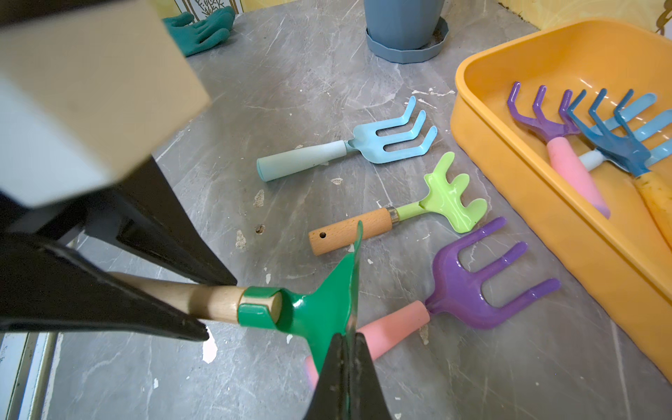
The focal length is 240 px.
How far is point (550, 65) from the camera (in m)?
0.307
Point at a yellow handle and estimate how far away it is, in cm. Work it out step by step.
Location: (334, 237)
Edges: (310, 244), (391, 217)
Apparent size = sqrt((391 - 310)^2 + (244 - 217)^2) = 85 px
Actual size: about 8.1 cm
Depth = focal length * actual size / apparent size = 240 * 8.1 / 85 = 22.9 cm
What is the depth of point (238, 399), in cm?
18.4
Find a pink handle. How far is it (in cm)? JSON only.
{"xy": [565, 162], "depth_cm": 23.1}
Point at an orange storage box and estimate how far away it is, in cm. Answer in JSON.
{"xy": [593, 54], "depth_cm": 29.1}
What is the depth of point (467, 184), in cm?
24.9
